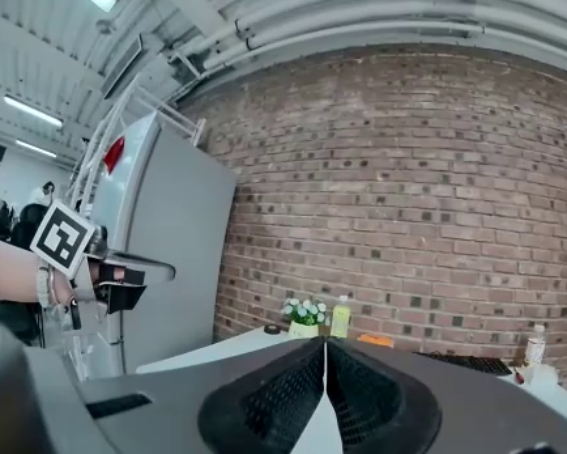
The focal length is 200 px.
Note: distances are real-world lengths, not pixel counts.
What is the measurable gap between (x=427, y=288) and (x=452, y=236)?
0.769ft

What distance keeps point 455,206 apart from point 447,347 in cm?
57.6

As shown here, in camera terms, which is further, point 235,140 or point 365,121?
point 235,140

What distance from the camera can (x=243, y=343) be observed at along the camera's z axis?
67.3cm

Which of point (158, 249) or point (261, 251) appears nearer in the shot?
point (158, 249)

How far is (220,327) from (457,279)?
1.221 meters

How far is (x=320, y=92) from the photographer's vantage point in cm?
106.6

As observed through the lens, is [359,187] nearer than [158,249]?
No

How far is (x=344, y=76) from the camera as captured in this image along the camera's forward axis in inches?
39.96

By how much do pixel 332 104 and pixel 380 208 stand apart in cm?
67.9

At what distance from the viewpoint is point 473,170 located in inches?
22.99

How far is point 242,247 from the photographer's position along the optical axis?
3.579ft

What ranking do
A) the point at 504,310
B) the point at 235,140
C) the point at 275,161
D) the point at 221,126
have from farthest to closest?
the point at 221,126, the point at 235,140, the point at 275,161, the point at 504,310

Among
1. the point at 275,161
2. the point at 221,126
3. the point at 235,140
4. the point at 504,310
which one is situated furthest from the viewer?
the point at 221,126

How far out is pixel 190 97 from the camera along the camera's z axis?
1911 mm

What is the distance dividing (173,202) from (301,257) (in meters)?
0.597

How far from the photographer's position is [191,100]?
1907 mm

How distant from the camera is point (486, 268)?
495mm

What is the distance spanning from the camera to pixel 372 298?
0.704 meters

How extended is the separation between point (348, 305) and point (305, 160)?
73.9 centimetres

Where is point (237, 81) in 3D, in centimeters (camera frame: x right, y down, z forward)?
(-44.5, -124.3, 154.9)

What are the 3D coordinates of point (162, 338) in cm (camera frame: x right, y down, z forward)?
(-53.8, 45.4, 74.1)

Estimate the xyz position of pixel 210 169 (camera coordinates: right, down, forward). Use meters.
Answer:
(-0.355, -0.277, 0.956)
